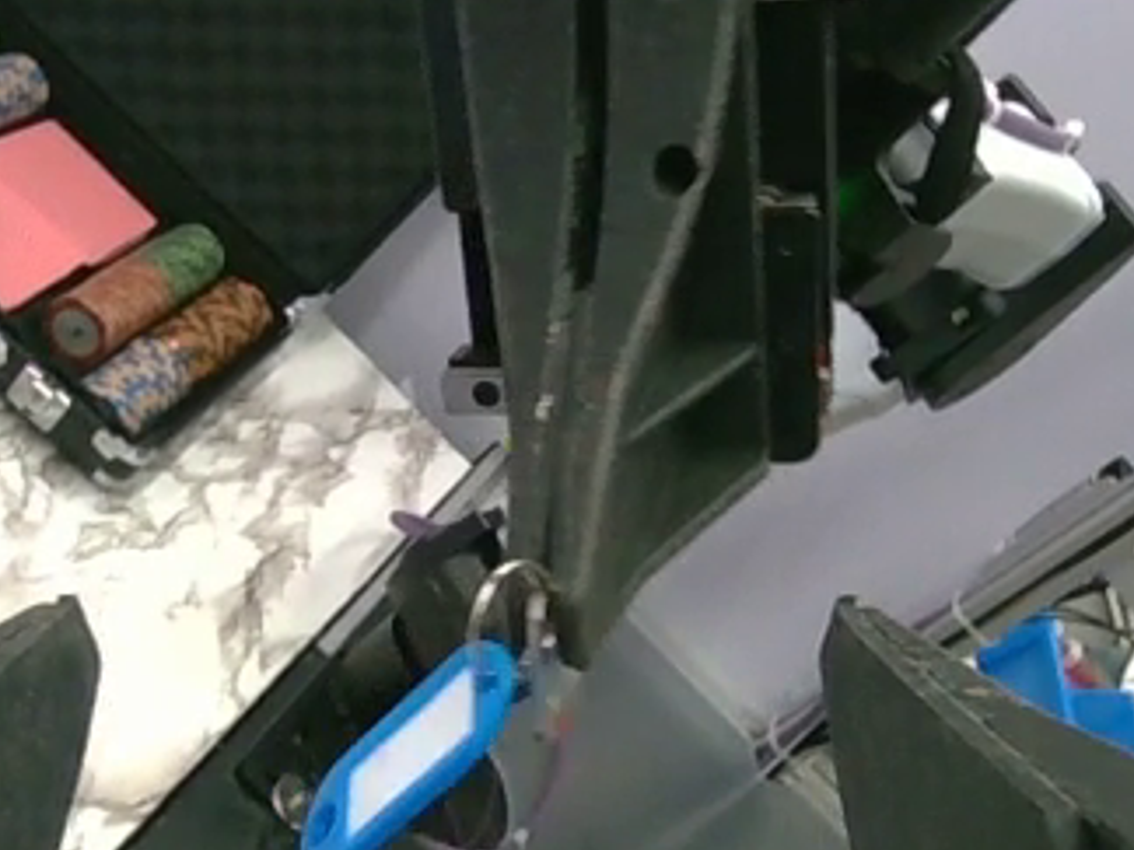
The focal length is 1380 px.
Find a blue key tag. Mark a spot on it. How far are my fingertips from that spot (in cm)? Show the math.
Where the fingertips would meet: at (454, 641), depth ≈ 14.9 cm
Blue key tag: at (439, 732), depth ≈ 19.6 cm
Ahead = object depth − fingertip depth = 19.6 − 14.9 = 4.7 cm
Right of the fingertips ≈ -0.4 cm
Down from the fingertips ≈ 1.9 cm
Straight-line distance = √(ahead² + right² + down²) = √(4.7² + (-0.4)² + 1.9²) = 5.1 cm
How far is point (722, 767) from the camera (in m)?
0.95
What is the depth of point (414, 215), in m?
0.94
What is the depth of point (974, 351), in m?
0.59
